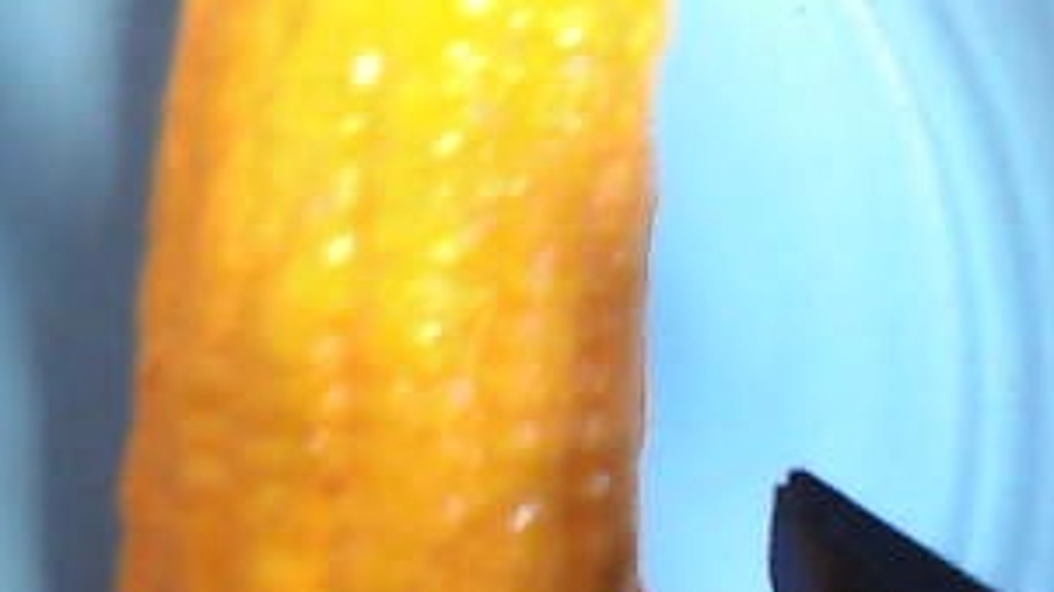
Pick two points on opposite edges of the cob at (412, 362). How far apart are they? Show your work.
Real span ≈ 5.3 cm
Opposite edges: (137, 349), (644, 373)
Span in pixels = √((644 - 137)² + (373 - 349)²) = 508 px
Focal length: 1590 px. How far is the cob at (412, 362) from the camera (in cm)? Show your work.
Depth = focal length · real span / span in pixels = 1590 · 5.3 / 508 = 16.6 cm
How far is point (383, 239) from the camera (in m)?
0.15
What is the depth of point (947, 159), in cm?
20.7
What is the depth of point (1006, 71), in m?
0.20
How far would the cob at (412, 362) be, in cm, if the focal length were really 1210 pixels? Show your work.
Depth = focal length · real span / span in pixels = 1210 · 5.3 / 508 = 12.6 cm
